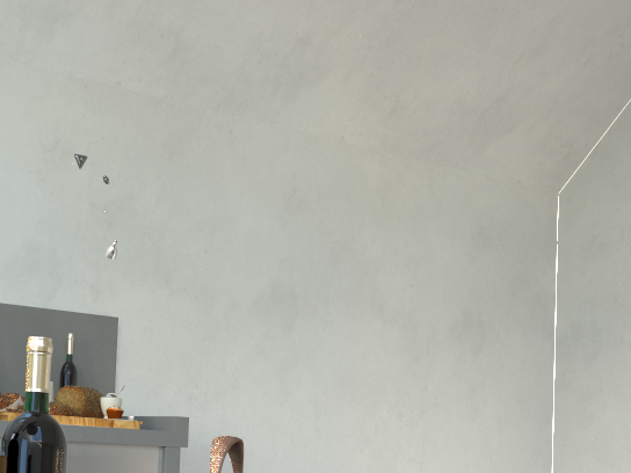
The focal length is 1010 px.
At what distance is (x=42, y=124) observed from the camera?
3715 mm

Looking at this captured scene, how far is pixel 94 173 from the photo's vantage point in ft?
12.5

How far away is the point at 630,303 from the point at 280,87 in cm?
194

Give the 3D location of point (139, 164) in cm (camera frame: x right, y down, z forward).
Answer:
(-67, -28, 394)

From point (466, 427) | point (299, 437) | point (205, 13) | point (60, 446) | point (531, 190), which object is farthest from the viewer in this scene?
point (531, 190)

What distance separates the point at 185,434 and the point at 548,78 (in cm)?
253

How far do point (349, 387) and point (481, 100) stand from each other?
141 cm

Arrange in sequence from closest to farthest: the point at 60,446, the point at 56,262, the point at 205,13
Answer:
the point at 60,446 < the point at 56,262 < the point at 205,13

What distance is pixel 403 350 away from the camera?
15.2 ft

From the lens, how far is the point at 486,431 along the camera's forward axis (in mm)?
4863

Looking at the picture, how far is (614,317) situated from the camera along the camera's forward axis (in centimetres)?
499

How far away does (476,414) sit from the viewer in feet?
15.9

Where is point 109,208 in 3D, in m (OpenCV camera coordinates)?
(-0.77, -0.11, 3.83)

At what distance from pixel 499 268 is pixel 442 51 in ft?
3.70

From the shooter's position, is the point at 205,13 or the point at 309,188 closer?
the point at 205,13

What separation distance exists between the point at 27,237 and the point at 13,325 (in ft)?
1.08

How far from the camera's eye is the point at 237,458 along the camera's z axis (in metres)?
1.47

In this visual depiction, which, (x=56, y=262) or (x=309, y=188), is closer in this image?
(x=56, y=262)

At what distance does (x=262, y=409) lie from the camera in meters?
4.12

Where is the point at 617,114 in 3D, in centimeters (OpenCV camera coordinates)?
(140, -55, 518)

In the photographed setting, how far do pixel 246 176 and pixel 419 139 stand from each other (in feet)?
3.01

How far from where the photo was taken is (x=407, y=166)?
15.7ft

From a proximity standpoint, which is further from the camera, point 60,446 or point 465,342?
point 465,342
